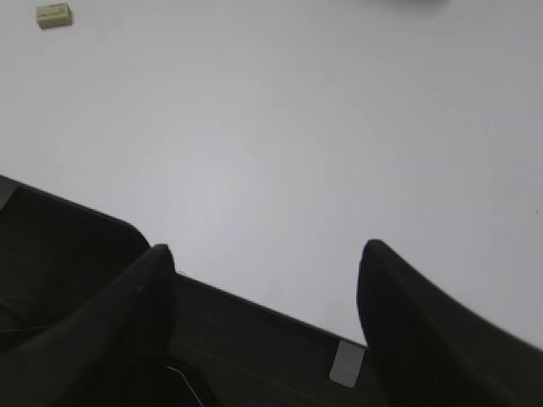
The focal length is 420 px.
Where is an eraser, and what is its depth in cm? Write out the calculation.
Position in the image: (53, 13)
Edge pixels: (37, 18), (71, 13)
Size in the image = sqrt((71 - 37)^2 + (18 - 13)^2) = 34 px
Actual size: about 3.3 cm
Distance = focal length * actual size / size in the image = 420 * 3.3 / 34 = 40.8 cm
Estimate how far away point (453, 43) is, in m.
0.426
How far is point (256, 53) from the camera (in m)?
0.414
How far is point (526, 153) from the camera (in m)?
0.374
